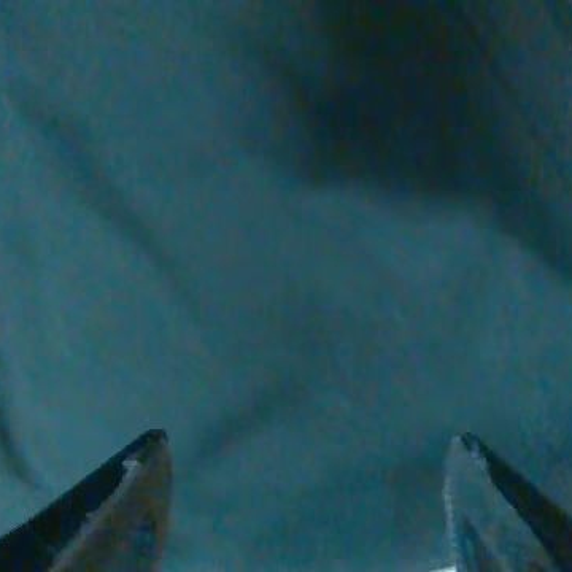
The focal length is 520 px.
Q1. How far should I advance the hand so its fingertips are level with the fabric at x=323, y=232 (mm)? No need to be exact. Leave out the unit.
A1. 85

Q2. how much to nudge the hand left or right for the fabric at x=323, y=232
(Unit: mm) No need to be exact. Leave out the unit. Count right as positive.
A2. 4

Q3. The fabric at x=323, y=232: how far above or below the gripper axis, as the wrist camera sees it (mm)? No need to be exact. Leave out the unit. Positive means down.
A3. -17

